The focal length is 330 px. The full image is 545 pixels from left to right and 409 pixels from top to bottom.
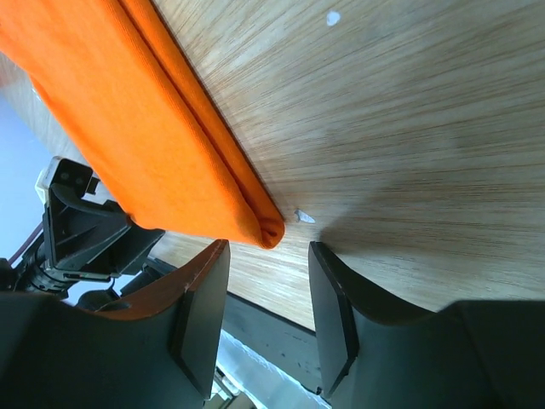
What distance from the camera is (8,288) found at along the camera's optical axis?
13.26 inches

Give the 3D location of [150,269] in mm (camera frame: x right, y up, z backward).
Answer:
(-203, -108, -547)

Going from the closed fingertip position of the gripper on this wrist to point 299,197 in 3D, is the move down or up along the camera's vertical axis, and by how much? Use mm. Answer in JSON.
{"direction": "up", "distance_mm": 21}

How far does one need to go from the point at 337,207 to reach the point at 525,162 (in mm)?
62

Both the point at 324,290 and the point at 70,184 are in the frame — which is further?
the point at 70,184

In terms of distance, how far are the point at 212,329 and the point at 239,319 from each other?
0.892ft

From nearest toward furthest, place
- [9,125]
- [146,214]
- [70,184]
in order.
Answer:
[146,214] → [70,184] → [9,125]

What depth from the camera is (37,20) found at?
18.9 cm

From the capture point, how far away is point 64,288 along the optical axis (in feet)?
1.215

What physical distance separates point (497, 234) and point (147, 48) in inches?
5.26

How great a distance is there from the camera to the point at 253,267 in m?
0.233

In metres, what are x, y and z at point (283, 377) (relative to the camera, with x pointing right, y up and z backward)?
(0.012, -0.198, -0.381)

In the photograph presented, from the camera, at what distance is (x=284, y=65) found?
3.81 inches

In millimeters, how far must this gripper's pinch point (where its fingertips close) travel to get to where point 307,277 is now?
44

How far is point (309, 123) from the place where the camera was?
0.105 metres

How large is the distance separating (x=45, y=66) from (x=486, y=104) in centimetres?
27.6

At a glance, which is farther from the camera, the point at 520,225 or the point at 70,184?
the point at 70,184

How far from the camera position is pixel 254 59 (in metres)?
0.104

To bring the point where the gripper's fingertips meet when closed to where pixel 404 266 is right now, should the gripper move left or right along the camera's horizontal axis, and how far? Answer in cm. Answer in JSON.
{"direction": "right", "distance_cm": 4.9}

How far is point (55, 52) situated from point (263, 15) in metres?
0.178

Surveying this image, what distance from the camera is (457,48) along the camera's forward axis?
64 millimetres

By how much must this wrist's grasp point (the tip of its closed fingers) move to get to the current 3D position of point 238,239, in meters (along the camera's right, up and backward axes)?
(-0.016, -0.001, -0.027)

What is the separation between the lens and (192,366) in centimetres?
8.2

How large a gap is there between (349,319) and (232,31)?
89 millimetres

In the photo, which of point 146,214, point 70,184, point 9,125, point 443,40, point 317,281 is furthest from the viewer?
point 9,125

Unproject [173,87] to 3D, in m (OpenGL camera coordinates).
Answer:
(-0.040, 0.046, -0.132)

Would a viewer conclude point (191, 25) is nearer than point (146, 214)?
Yes
